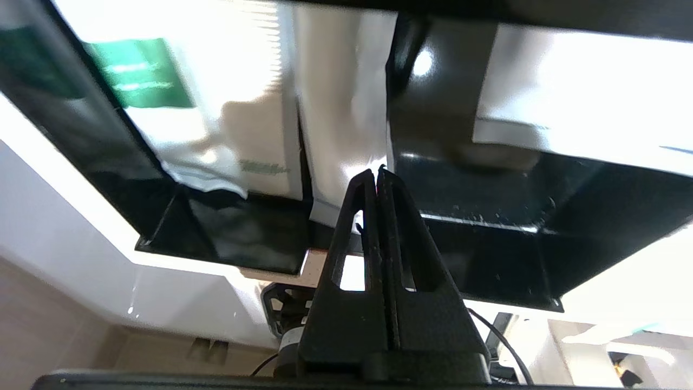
distance camera to the spot at pixel [599, 252] (cm) = 14
the spot at pixel [666, 356] z-depth (cm) = 35
the spot at pixel [250, 127] depth (cm) = 14
distance between the spot at pixel [250, 127] and the spot at pixel [599, 252] (cm) = 15
lens-to-spot at pixel [280, 194] distance (cm) = 18
